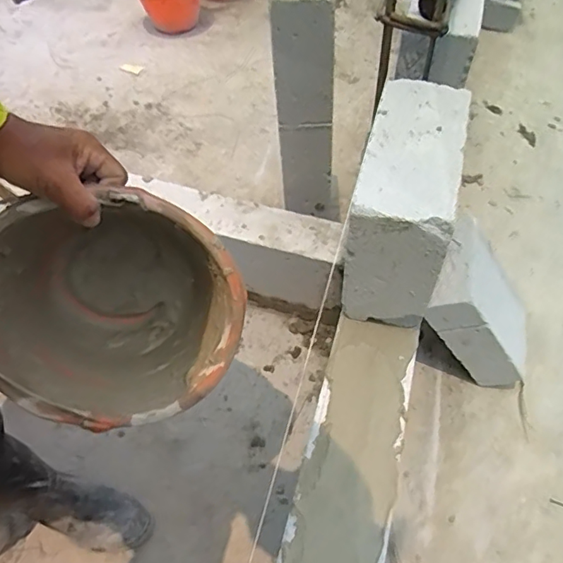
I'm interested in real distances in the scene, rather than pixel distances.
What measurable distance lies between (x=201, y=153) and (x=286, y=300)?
0.599 metres

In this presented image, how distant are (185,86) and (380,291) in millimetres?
1348

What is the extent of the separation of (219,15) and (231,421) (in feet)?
5.547

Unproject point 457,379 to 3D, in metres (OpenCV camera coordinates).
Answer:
(0.372, 0.206, 1.042)

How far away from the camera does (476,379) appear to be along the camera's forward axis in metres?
1.017

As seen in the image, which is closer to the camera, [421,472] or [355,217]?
[355,217]

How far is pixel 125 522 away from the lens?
877mm

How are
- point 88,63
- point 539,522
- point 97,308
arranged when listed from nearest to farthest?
point 97,308 → point 539,522 → point 88,63

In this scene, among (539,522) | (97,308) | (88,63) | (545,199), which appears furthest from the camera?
(88,63)

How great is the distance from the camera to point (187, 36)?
1810 mm

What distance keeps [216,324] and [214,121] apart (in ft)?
3.696

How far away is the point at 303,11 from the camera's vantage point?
2.479ft

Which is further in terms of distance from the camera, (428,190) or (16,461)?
(16,461)

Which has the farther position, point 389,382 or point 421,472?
point 421,472

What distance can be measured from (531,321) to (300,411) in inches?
22.76

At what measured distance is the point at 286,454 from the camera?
0.978 m

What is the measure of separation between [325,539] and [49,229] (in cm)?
46.4

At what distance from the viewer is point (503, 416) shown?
100.3 cm

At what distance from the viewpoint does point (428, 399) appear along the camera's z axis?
103.2cm

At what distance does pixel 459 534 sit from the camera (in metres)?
0.889

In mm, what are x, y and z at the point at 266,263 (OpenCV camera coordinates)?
(-28, -36, 1021)

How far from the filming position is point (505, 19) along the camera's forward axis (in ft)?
5.861

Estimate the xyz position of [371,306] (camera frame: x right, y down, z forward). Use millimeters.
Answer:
(106, 29, 587)
